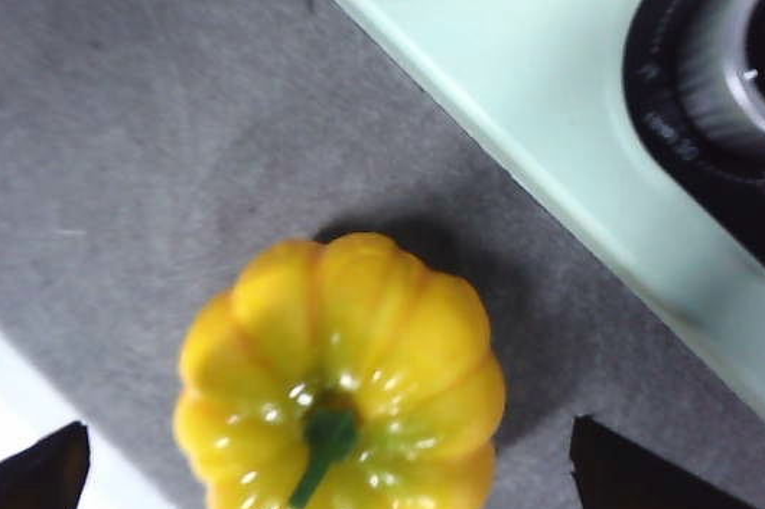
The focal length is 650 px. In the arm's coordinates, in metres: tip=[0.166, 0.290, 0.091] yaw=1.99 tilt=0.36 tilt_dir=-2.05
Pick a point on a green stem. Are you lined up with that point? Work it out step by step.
Green stem: at (328, 427)
Spot straight below the gripper: (356, 407)
Error right in the image ~ -0.006 m
Error up in the image ~ -0.004 m
Image right, in the arm's axes = (cos(yaw), sin(yaw)) = (cos(1.99), sin(1.99)) = (-0.407, 0.913)
Image up, in the arm's axes = (-sin(yaw), cos(yaw)) = (-0.913, -0.407)
Move = error right * image right + error up * image up = -0.006 * (-0.407, 0.913) + (-0.004) * (-0.913, -0.407) = (0.006, -0.004) m
New position = tip + move = (0.166, 0.290) + (0.006, -0.004) = (0.172, 0.286) m
Length of the move = sqrt(0.006**2 + (-0.004)**2) = 0.007 m
Lined up (within 0.02 m)? 0.007 < 0.02, so yes
